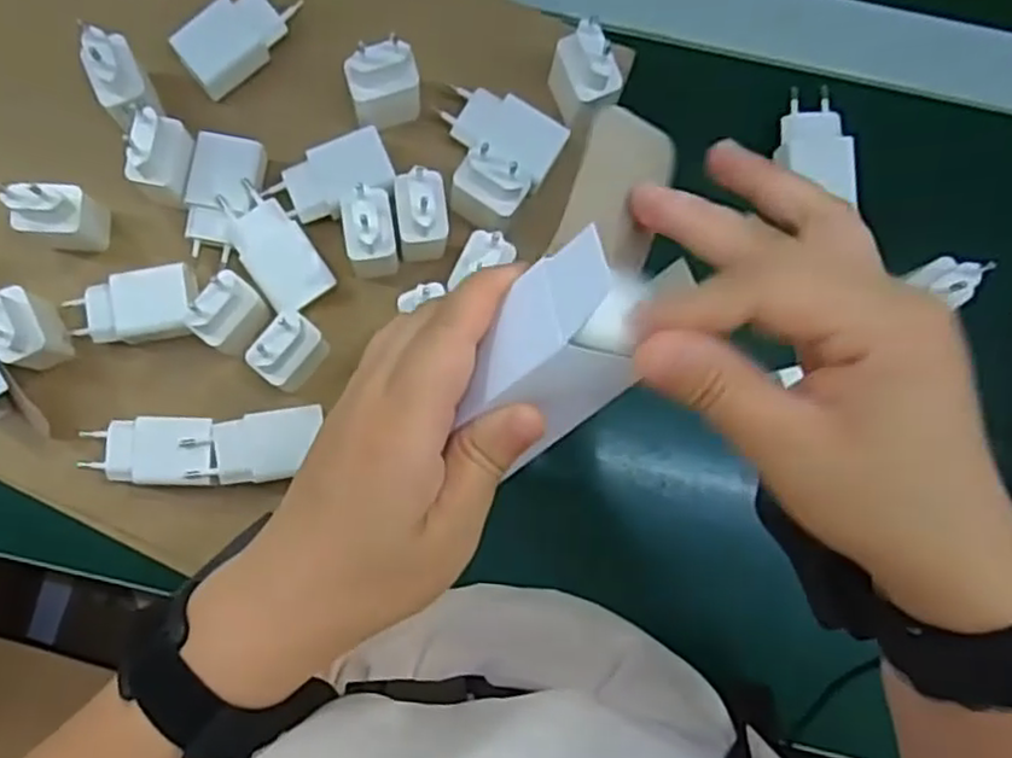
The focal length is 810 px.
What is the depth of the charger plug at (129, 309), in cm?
48.3
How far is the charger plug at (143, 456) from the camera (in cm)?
47.5
